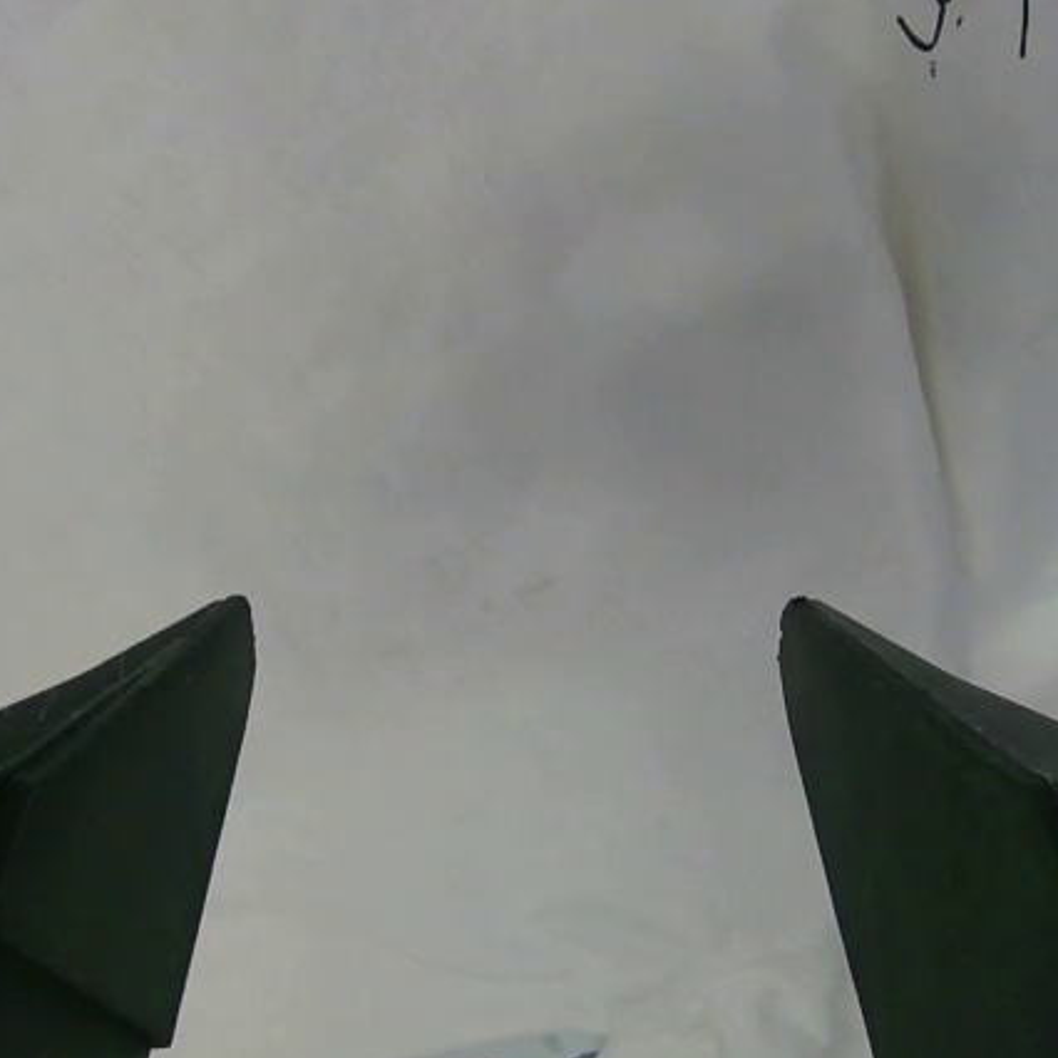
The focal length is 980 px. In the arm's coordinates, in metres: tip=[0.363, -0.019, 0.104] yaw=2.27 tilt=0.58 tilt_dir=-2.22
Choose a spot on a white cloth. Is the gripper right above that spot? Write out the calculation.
White cloth: pixel (522, 291)
Going straight down, the gripper lands at: (573, 464)
Gap right in the image ≈ -0.012 m
Gap up in the image ≈ 0.042 m
Image right, in the arm's axes = (cos(yaw), sin(yaw)) = (cos(2.27), sin(2.27)) = (-0.644, 0.765)
Image up, in the arm's axes = (-sin(yaw), cos(yaw)) = (-0.765, -0.644)
Move = gap right * image right + gap up * image up = -0.012 * (-0.644, 0.765) + 0.042 * (-0.765, -0.644) = (-0.024, -0.036) m
Goal = tip + move = (0.363, -0.019) + (-0.024, -0.036) = (0.339, -0.055) m
Distance to move = sqrt((-0.024)^2 + (-0.036)^2) = 0.043 m
Lined up (within 0.02 m)? 0.043 >= 0.02, so no
